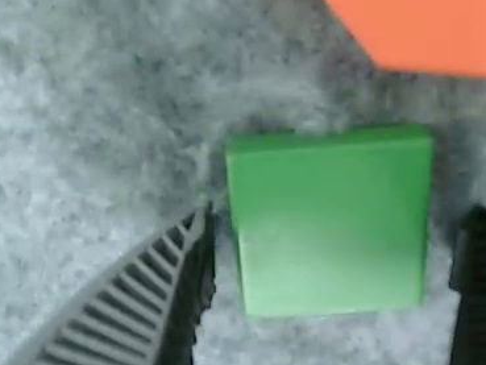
(1) Width of the green square please.
Solution: ~3.5 centimeters
(2) please estimate depth for the green square
Solution: ~10.8 centimeters
